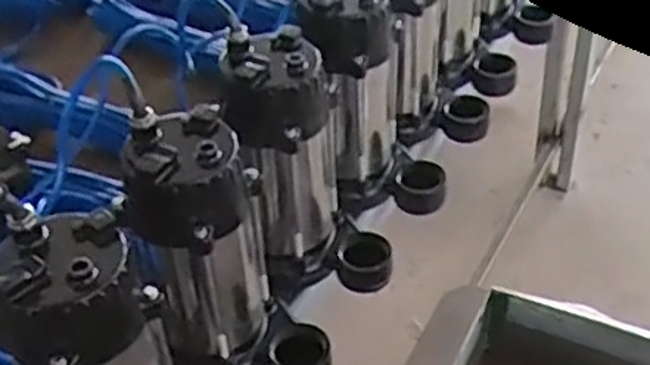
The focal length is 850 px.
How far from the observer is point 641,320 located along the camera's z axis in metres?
1.865

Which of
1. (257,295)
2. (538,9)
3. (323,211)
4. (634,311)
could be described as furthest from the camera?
(634,311)

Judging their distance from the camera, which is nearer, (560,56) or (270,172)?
(270,172)

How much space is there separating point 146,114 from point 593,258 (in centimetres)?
157.4

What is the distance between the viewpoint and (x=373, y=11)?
2.626 ft

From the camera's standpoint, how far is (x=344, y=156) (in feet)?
2.911

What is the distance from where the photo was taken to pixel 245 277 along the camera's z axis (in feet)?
2.399

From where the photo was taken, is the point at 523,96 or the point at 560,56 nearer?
the point at 560,56

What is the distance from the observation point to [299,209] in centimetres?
79.3

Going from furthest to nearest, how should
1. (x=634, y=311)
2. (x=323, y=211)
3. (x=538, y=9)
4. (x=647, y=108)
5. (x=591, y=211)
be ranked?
1. (x=647, y=108)
2. (x=591, y=211)
3. (x=634, y=311)
4. (x=538, y=9)
5. (x=323, y=211)

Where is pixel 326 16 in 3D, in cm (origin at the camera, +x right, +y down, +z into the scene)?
(0.2, -15.2, 78.4)

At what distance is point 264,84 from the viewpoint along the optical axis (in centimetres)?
71.1

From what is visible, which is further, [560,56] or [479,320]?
[560,56]

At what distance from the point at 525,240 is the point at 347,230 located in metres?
1.209

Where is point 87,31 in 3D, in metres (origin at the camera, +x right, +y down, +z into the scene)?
(-0.349, -0.222, 1.284)

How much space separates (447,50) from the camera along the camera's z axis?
1.067 m

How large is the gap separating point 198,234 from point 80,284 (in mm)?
113

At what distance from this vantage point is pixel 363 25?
2.608 feet

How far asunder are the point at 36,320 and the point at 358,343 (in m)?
1.466

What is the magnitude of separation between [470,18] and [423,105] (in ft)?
0.500

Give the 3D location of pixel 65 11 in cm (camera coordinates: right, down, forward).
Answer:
(-38.3, -25.4, 129.3)

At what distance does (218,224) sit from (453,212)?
5.343ft

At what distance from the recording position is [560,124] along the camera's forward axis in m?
2.060
